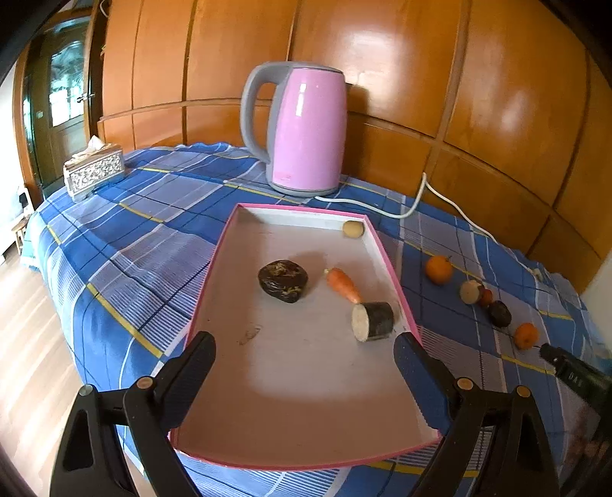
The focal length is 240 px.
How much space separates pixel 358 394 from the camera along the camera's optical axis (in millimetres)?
167

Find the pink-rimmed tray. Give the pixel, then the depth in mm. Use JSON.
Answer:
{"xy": [306, 369], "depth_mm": 180}

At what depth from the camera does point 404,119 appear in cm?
41.9

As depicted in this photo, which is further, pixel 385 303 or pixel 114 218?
pixel 114 218

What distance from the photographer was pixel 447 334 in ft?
0.749

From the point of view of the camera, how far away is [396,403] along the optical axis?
161 millimetres

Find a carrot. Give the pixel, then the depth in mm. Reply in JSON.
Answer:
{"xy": [343, 284], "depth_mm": 238}

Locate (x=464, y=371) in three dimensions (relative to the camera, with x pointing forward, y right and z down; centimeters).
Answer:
(19.1, 17.2, 11.4)

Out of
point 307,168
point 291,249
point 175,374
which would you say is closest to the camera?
point 175,374

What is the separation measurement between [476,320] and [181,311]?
358 millimetres

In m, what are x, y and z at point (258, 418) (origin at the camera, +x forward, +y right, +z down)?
(0.144, -0.034, 0.112)

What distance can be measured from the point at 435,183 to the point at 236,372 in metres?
0.555

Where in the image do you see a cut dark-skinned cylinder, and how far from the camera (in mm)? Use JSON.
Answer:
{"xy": [372, 320], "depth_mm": 187}

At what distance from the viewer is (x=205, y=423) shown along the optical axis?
0.435 ft

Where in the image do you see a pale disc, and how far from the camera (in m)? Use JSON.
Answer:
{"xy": [352, 229], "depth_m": 0.322}

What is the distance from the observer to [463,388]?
0.061 m

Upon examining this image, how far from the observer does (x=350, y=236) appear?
0.325 meters

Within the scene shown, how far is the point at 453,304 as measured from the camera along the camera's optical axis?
26.8cm

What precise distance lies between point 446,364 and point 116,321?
0.344 meters

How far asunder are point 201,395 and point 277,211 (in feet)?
0.825

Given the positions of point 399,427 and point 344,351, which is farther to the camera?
point 344,351
